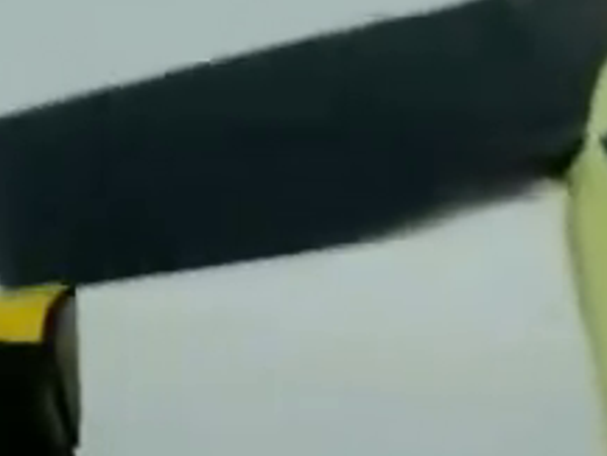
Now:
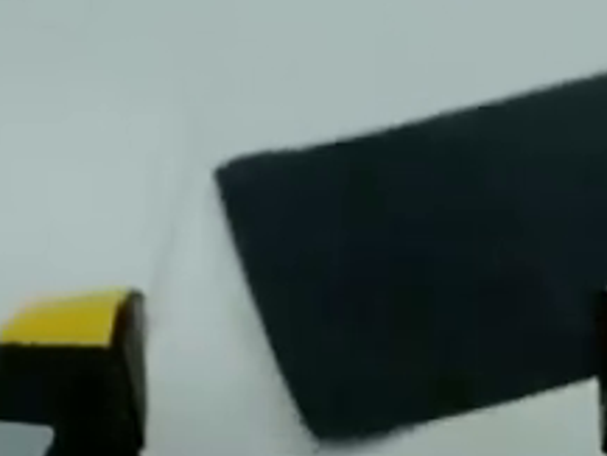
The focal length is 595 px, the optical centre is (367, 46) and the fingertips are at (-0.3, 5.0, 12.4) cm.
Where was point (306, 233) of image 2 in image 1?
[29, 186]
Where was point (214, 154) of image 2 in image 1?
out of view
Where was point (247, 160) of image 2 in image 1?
out of view
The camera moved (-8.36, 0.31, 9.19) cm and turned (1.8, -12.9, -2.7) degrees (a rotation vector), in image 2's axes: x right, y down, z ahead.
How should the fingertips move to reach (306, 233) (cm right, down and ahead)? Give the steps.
Match in image 1: (29, 186)
Lens distortion: too large to triangulate
Depth ~ 16.2 cm
Right of the camera ~ -1.7 cm
Down from the camera ~ 5.3 cm
Offset = (right, down, depth) - fingertips = (-1.7, 5.3, 16.2) - (-0.3, 5.0, 12.4) = (-1.4, 0.3, 3.8) cm
Would the fingertips close on that exact spot? no
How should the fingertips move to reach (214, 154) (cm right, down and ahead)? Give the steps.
Match in image 1: out of view, so can't triangulate
Depth ~ 17.6 cm
Right of the camera ~ -4.7 cm
Down from the camera ~ 3.3 cm
Offset = (right, down, depth) - fingertips = (-4.7, 3.3, 17.6) - (-0.3, 5.0, 12.4) = (-4.4, -1.7, 5.2) cm
Would the fingertips close on that exact spot? no
